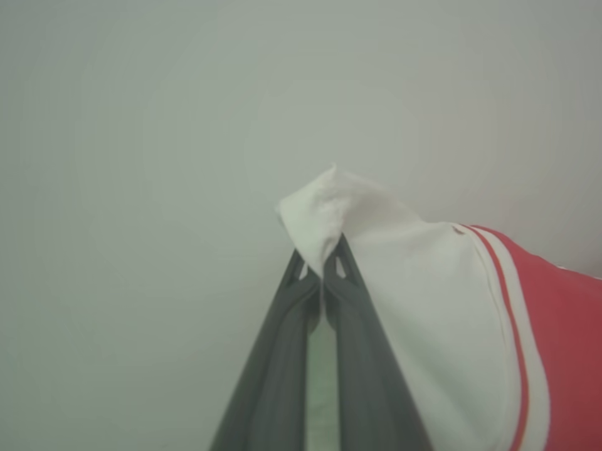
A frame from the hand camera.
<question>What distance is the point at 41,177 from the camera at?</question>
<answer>253 millimetres</answer>
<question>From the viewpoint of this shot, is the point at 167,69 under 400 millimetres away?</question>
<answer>Yes</answer>
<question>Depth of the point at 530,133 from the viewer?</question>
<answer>247 millimetres</answer>
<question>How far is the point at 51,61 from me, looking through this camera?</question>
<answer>233 millimetres</answer>
